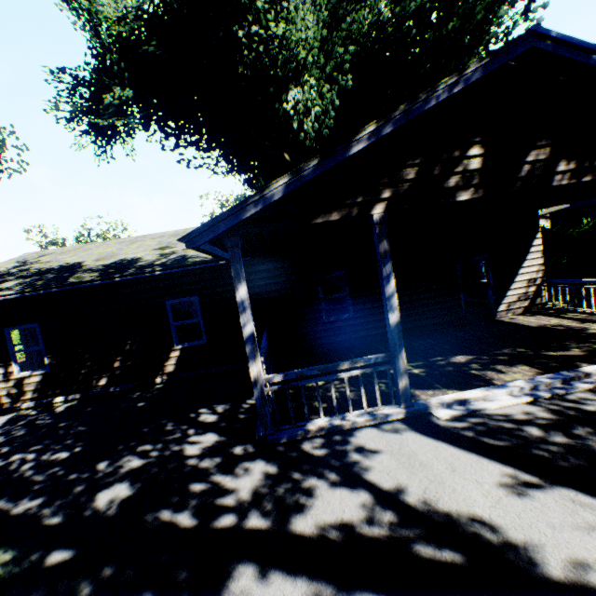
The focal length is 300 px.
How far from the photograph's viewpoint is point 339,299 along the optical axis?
66.6ft

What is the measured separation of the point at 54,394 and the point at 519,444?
12.3 metres

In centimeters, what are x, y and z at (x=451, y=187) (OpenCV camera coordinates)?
(261, -188, 508)

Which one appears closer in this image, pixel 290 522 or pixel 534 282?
pixel 290 522

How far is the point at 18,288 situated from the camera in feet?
27.8

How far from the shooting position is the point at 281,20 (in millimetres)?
11719

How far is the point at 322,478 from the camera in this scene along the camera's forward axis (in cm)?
414

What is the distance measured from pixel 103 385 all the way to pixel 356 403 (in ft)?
27.6

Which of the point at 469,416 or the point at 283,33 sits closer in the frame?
the point at 469,416

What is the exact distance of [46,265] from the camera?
1080 cm

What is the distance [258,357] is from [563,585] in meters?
4.07

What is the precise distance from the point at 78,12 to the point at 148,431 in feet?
68.3

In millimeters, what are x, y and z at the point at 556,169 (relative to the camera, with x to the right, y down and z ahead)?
(4515, -2254, 5207)

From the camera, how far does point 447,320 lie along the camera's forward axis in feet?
34.5

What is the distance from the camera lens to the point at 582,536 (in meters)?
2.78

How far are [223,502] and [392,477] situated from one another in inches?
90.0

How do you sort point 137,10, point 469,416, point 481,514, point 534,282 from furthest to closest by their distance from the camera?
point 137,10
point 534,282
point 469,416
point 481,514

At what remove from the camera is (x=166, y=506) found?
13.5ft

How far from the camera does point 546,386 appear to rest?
5.36 metres

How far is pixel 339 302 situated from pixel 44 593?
60.0ft

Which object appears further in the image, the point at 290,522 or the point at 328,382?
the point at 328,382

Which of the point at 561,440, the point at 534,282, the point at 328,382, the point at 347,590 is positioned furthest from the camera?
the point at 534,282

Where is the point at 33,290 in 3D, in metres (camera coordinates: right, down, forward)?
(-7.17, -0.21, 8.09)
